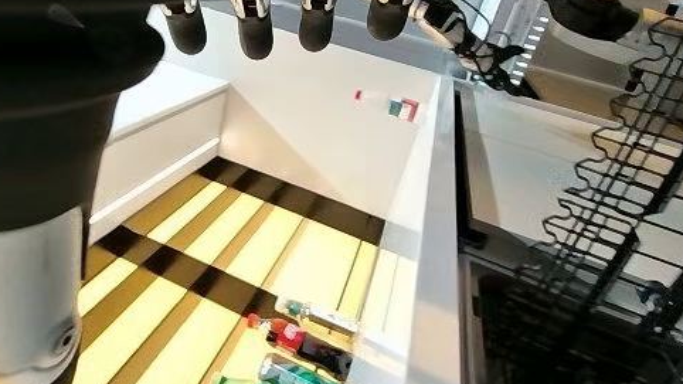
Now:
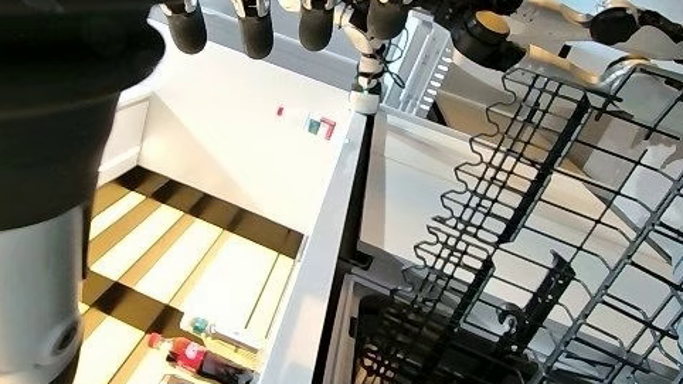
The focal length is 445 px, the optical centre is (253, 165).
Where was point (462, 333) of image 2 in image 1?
[598, 314]
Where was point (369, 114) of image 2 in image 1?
[455, 91]
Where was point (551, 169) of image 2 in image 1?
out of view
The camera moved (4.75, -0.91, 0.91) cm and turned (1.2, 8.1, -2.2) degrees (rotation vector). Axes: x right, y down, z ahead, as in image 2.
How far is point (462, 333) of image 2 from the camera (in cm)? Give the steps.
In image 1: (598, 314)
Lens distortion: small
Corrected for the turn = (598, 314) rotated by (-1.2, -8.1, 2.2) degrees = (503, 321)
Parallax in x = 503 - 462 = 41 px
Pixels from centre = 503 - 253 = 250 px
Depth = (focal length × move right - pixels from centre × move ahead) / parallax = (445 × 4.75 - 250 × 0.91) / 41 = (2113.75 - 227.5) / 41 = 1886.25 / 41 = 46.0 cm
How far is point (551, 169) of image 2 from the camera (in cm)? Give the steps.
In image 1: out of view, so can't triangulate
Depth ≈ 37.6 cm
